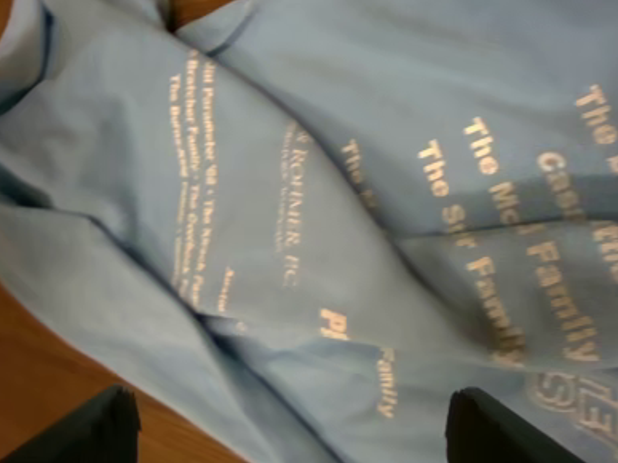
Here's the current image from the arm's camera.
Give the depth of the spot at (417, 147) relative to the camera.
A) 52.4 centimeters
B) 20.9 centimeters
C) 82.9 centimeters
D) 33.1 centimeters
B
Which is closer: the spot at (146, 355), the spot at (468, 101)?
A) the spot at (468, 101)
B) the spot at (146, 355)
A
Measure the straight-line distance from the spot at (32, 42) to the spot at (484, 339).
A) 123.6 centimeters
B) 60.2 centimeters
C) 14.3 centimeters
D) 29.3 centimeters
D
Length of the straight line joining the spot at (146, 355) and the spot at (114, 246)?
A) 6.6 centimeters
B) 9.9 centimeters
A
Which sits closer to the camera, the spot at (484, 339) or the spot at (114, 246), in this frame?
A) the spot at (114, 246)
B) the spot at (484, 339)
B
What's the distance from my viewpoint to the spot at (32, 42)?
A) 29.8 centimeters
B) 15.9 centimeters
A
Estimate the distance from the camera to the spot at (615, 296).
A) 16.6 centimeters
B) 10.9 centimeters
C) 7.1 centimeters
A
